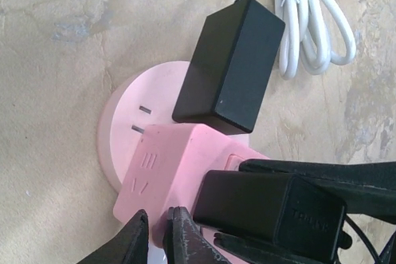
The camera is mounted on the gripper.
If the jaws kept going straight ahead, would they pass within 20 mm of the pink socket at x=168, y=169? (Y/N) Y.
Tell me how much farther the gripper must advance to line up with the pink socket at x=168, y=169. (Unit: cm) Something like 1.8 cm.
